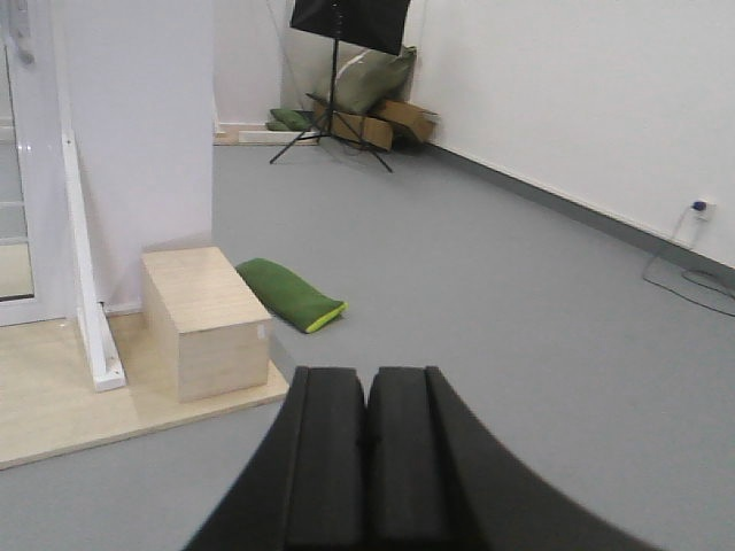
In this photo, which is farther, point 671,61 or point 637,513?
point 671,61

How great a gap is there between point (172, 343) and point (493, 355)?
1.039m

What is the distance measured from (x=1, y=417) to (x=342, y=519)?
1.542 m

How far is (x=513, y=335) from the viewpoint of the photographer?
2.070 metres

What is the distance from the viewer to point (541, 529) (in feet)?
0.254

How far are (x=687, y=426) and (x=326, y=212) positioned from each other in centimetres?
190.7

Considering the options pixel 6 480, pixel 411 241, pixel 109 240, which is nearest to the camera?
pixel 6 480

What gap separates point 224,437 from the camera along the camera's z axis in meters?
1.382

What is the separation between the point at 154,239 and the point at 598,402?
1464mm

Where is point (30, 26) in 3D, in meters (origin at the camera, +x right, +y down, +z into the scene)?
(-0.832, -0.564, 1.415)

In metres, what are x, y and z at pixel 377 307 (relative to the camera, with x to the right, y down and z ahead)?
(0.035, 0.194, 2.127)

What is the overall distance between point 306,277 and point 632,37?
7.367 ft

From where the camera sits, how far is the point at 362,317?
6.689 feet

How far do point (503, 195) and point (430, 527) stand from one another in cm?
379.2

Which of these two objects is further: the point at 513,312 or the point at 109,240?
the point at 513,312

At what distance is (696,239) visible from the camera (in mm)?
2940

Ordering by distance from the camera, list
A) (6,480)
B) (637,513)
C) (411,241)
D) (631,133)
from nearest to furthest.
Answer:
(6,480)
(637,513)
(411,241)
(631,133)

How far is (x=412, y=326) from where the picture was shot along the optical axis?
2.028m

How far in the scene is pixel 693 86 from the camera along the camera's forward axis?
9.407ft

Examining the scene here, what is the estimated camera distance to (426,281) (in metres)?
2.387

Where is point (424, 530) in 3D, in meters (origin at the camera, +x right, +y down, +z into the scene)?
(0.009, 0.042, 0.088)

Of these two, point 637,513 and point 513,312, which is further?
point 513,312

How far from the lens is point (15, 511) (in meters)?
1.127
